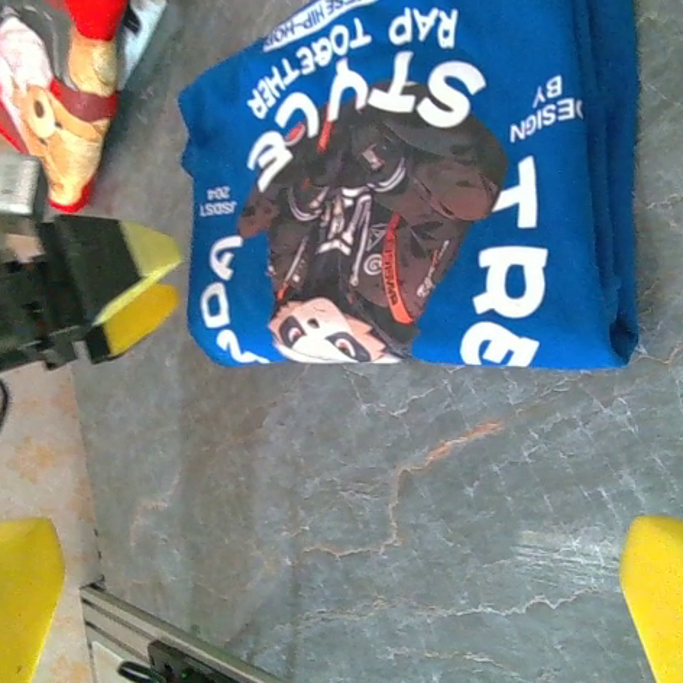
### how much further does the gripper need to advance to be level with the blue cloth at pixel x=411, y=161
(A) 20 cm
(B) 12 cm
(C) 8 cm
A

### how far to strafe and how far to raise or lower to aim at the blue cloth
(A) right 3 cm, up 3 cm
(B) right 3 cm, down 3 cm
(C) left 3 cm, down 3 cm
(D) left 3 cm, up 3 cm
A

